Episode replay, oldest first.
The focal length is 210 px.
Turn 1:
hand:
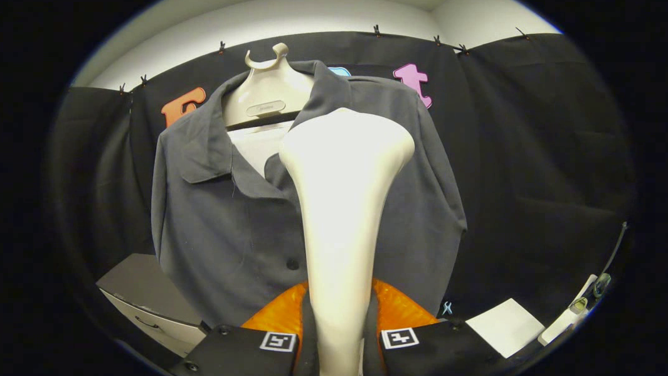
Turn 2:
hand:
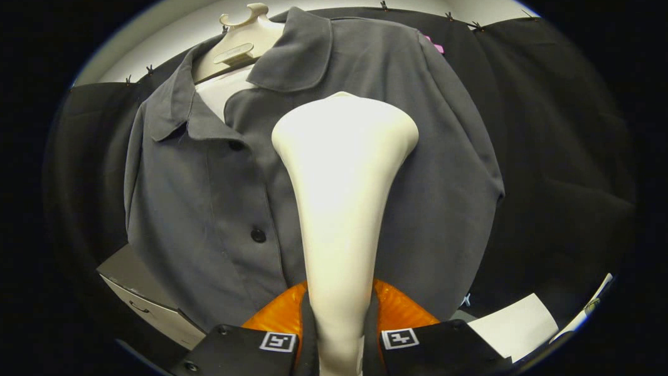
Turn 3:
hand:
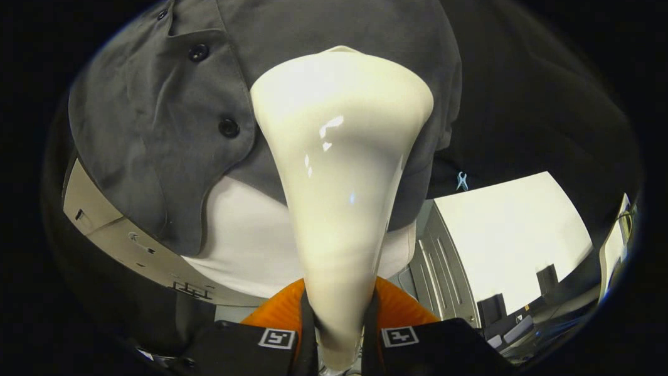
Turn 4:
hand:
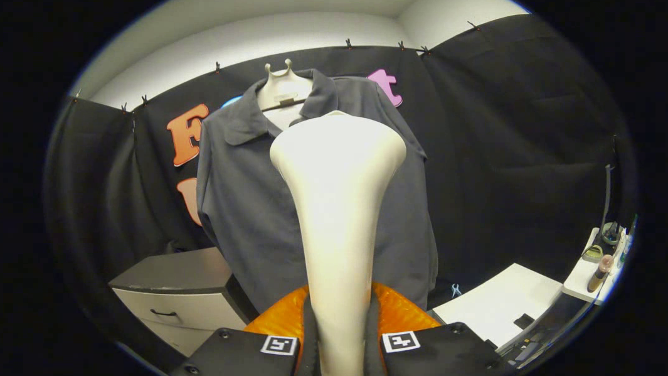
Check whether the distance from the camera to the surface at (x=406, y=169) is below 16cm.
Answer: no
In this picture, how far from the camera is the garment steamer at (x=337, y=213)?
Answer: around 9.7cm
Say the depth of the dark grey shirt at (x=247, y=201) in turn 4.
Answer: around 36.2cm
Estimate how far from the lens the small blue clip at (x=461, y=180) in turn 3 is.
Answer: around 111.8cm
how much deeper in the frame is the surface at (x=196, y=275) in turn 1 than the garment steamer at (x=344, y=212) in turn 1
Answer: around 14.0cm
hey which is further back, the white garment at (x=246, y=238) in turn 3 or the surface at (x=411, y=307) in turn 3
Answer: the white garment at (x=246, y=238) in turn 3
